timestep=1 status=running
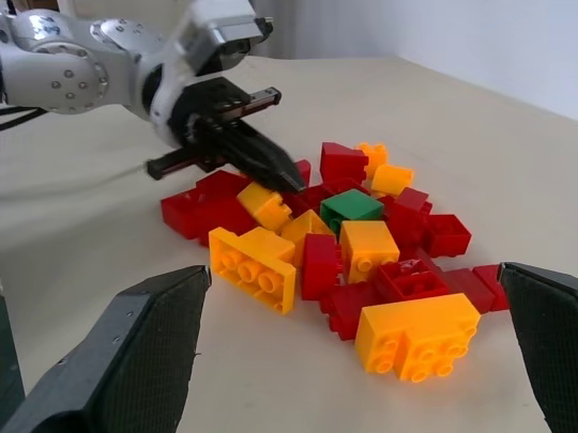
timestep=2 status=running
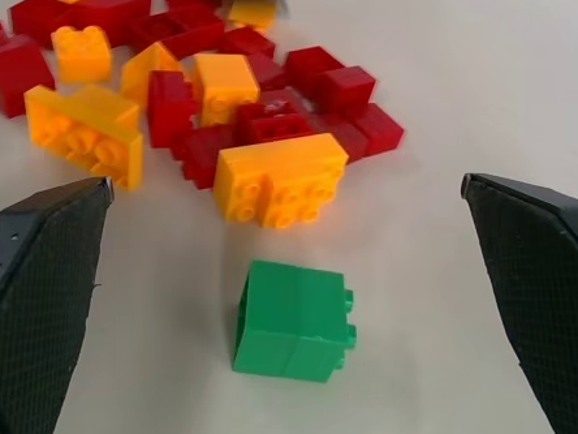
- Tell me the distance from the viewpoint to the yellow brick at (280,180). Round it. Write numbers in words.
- Nine inches
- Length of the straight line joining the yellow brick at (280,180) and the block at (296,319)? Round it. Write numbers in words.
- Three inches
